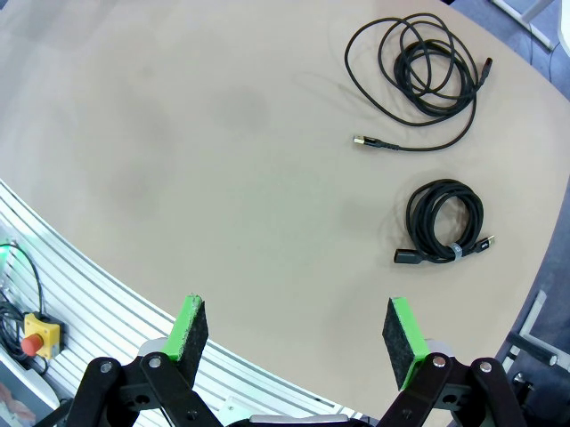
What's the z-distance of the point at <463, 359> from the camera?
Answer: Along the camera's viewing axis, the point at <463, 359> is 37.4 centimetres out.
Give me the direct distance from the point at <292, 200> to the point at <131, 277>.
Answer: The vector from the point at <292, 200> to the point at <131, 277> has a length of 23.4 centimetres.
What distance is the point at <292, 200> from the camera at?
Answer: Relative to the camera, the point at <292, 200> sits at a depth of 38.4 centimetres.
